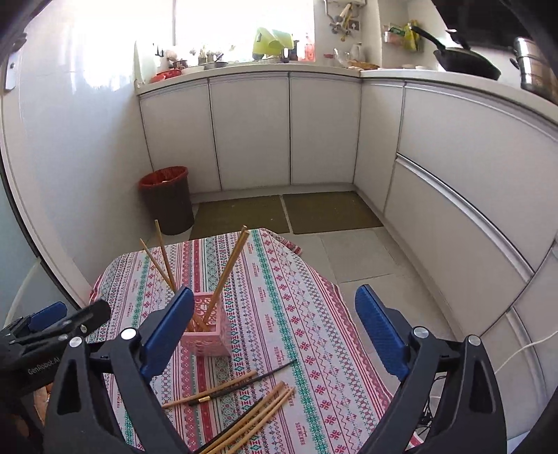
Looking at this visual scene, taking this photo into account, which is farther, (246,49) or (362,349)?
(246,49)

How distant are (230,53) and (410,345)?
1812 millimetres

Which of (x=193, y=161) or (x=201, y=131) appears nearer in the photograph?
(x=201, y=131)

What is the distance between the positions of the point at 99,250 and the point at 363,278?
40.28 inches

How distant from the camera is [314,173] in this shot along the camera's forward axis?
1.23 m

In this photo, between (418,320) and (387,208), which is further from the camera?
(387,208)

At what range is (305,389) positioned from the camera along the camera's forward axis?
27.1 centimetres

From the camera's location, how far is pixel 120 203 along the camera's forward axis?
76.5 centimetres

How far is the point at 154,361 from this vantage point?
64mm

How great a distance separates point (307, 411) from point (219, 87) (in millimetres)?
1223

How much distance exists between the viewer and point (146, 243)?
99.6 centimetres

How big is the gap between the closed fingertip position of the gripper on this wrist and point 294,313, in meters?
0.29

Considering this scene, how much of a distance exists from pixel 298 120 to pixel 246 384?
1.13 metres

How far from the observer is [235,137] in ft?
3.45

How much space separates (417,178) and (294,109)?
69.2 centimetres

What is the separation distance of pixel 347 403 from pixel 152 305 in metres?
0.43

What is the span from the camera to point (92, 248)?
21.94 inches

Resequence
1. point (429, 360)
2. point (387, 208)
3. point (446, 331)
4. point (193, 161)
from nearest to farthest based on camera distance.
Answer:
1. point (429, 360)
2. point (446, 331)
3. point (387, 208)
4. point (193, 161)

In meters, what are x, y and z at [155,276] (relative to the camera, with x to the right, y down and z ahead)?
(-0.300, 0.113, 0.471)

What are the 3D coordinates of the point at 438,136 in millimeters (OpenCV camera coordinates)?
(544, -315, 512)

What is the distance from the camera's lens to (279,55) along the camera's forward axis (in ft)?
3.68

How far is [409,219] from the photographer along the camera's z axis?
2.507 feet

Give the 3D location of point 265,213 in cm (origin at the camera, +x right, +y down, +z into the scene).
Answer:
(-5.5, -9.4, 117.4)

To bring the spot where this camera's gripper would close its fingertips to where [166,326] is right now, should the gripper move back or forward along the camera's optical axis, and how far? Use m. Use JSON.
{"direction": "back", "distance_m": 0.050}

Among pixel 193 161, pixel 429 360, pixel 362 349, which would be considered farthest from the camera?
pixel 193 161

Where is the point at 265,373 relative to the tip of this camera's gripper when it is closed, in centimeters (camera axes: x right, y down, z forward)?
(-1.8, 19.8, 16.9)

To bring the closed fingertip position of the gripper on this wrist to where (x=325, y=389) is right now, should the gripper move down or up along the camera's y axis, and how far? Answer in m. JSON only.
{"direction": "down", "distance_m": 0.216}
